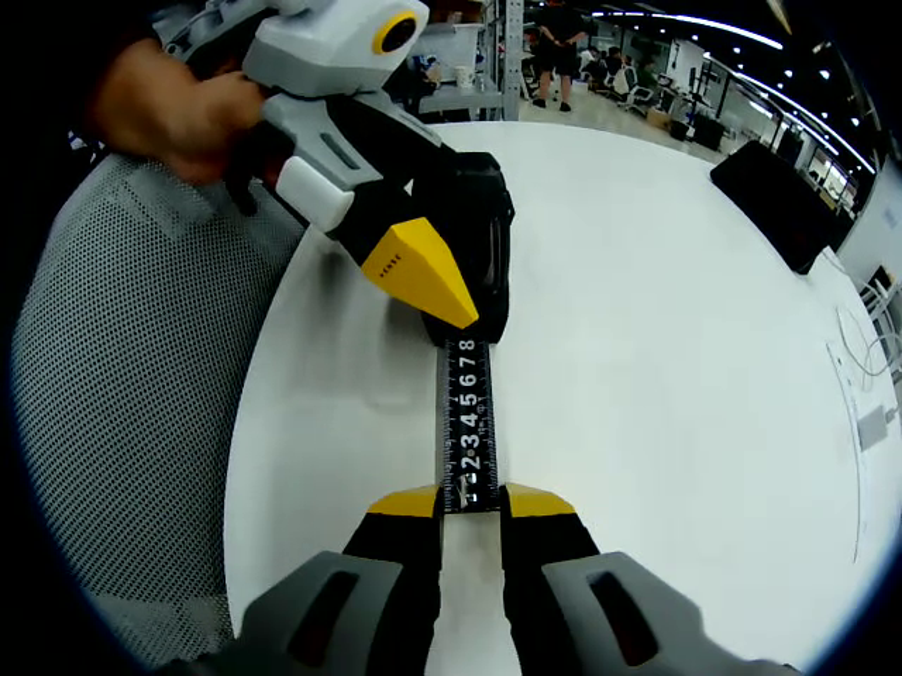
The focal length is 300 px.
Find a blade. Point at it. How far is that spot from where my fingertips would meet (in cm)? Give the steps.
Where the fingertips would meet: at (472, 482), depth ≈ 12.5 cm
Blade: at (465, 409), depth ≈ 13.3 cm
Ahead = object depth - fingertip depth = 13.3 - 12.5 = 0.8 cm
Right of the fingertips ≈ -0.3 cm
Down from the fingertips ≈ -3.3 cm
Straight-line distance = √(ahead² + right² + down²) = √(0.8² + (-0.3)² + (-3.3)²) = 3.4 cm
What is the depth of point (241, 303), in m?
0.192
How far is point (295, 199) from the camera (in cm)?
8.6
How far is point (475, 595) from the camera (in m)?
0.099
